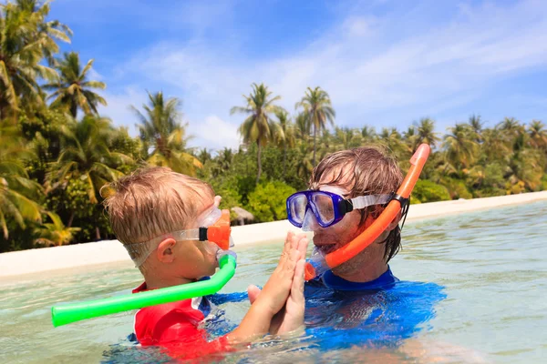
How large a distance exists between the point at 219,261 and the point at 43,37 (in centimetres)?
3020

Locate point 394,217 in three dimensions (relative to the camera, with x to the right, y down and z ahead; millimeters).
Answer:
(569, 165, 2303)

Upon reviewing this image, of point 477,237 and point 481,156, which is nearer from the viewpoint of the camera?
point 477,237

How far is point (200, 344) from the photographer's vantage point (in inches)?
83.6

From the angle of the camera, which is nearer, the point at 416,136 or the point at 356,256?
the point at 356,256

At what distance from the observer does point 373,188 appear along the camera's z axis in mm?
2422

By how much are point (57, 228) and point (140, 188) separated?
19.1m

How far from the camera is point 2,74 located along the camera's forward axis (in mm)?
20828

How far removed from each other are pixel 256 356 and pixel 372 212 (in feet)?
2.92

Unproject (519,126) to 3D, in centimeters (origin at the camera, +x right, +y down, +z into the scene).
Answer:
(2918, -655, 5809)

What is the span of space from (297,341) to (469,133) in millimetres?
54451

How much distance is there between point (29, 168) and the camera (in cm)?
2177

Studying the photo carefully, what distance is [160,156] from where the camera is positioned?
84.0 ft

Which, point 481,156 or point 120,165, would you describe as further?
point 481,156

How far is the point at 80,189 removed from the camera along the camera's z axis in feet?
67.3

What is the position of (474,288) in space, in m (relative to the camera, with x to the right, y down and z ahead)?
(1.42, 0.76, 3.46)

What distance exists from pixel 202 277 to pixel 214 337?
291 millimetres

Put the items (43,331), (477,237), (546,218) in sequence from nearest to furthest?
(43,331) → (477,237) → (546,218)

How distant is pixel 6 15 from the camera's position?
2255 cm

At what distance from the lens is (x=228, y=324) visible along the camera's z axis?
2.55 meters

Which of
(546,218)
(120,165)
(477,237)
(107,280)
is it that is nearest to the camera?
(107,280)

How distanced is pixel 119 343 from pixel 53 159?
22.5 meters

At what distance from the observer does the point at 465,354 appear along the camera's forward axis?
192 centimetres
